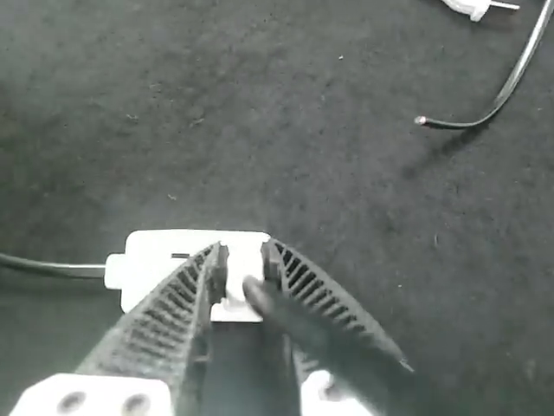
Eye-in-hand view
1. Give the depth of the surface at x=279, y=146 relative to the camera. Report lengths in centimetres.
~16.5 cm
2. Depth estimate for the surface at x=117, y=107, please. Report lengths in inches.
~6.5 in
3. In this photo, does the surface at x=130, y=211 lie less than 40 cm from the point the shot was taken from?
Yes
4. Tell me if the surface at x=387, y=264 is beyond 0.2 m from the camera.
No
